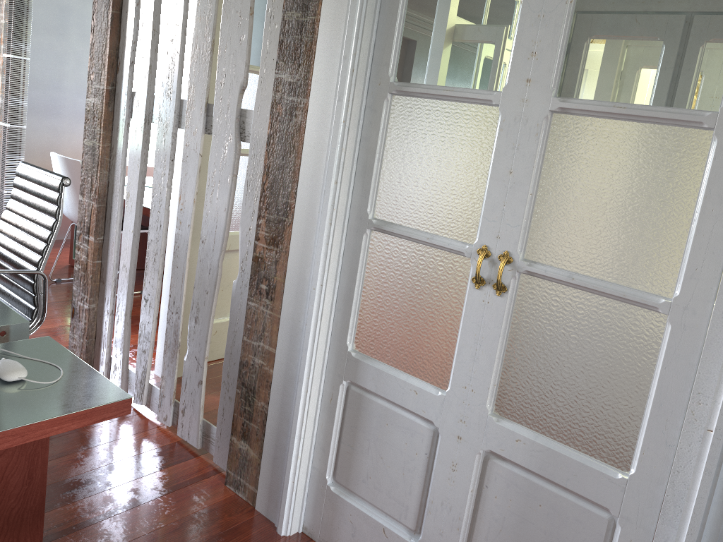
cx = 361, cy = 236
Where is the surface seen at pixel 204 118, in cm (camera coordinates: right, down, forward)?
(-61, -45, 243)

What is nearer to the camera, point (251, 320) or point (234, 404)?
point (251, 320)

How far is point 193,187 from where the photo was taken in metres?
2.48

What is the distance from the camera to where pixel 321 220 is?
1946 mm

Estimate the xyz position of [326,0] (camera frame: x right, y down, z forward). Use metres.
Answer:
(-0.11, -0.73, 1.93)

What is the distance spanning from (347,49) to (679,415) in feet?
4.25

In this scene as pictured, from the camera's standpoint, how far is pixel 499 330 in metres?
1.65

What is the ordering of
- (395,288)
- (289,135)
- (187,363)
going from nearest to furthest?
(395,288) → (289,135) → (187,363)

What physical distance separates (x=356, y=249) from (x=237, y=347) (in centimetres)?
71

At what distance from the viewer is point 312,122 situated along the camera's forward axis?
1990mm

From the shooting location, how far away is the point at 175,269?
8.48 ft

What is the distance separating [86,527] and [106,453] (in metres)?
0.45

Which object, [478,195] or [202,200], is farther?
[202,200]

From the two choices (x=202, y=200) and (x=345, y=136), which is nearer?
(x=345, y=136)

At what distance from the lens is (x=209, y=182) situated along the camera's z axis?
242 cm

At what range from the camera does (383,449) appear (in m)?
1.93

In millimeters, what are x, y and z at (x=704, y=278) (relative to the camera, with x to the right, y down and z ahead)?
(730, 90, 1332)

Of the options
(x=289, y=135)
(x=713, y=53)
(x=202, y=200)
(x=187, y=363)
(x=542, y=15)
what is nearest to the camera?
(x=713, y=53)

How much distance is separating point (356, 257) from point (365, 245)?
5 centimetres

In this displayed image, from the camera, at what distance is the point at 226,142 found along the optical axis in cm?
234

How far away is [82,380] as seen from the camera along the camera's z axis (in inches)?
56.8

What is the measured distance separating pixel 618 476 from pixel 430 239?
754 millimetres

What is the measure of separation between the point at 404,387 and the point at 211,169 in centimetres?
114
